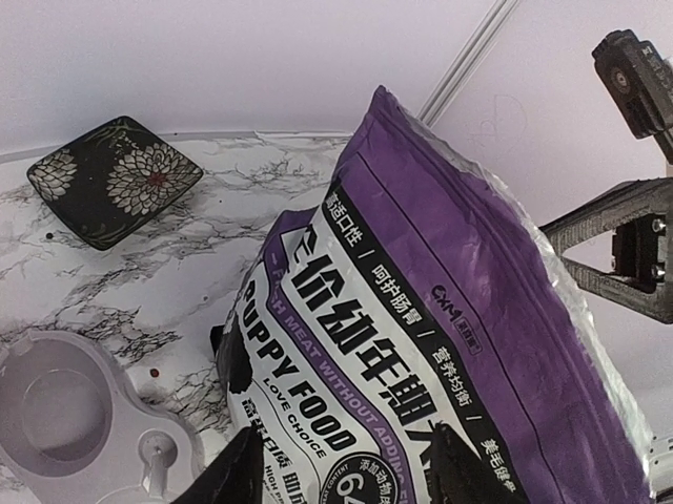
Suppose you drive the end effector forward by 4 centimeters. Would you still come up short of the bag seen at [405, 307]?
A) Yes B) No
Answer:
A
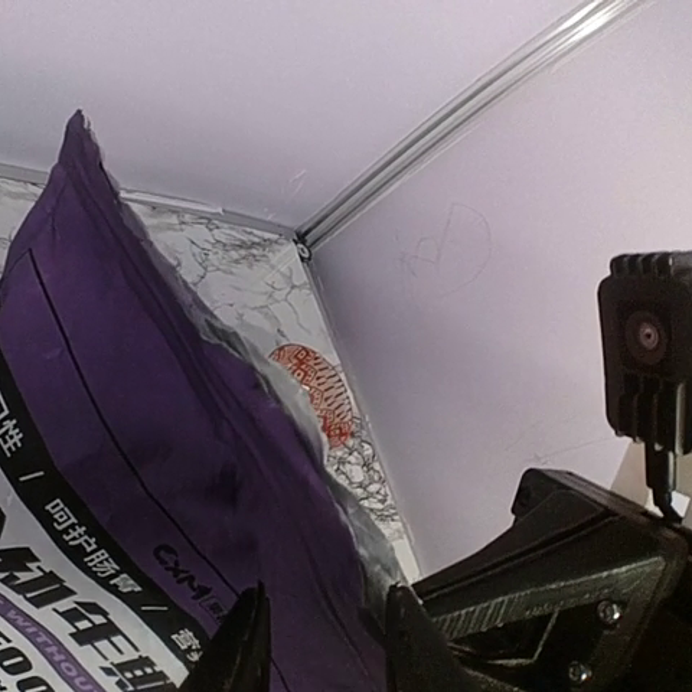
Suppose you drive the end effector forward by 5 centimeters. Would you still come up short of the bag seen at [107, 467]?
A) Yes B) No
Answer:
B
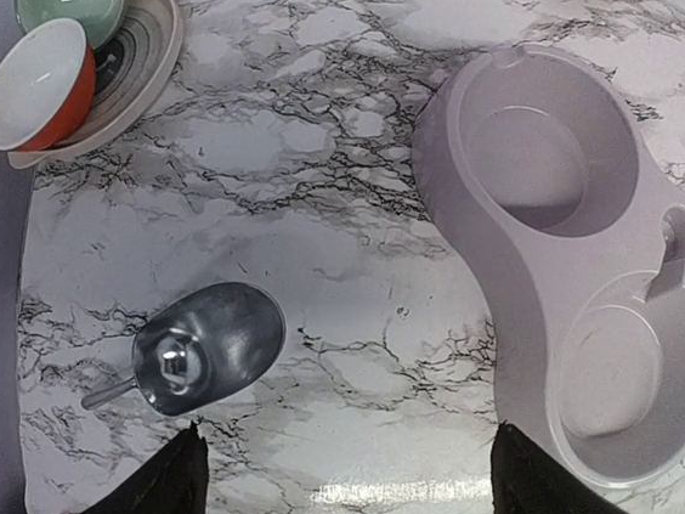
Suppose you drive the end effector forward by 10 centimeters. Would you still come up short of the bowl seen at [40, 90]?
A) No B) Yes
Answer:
B
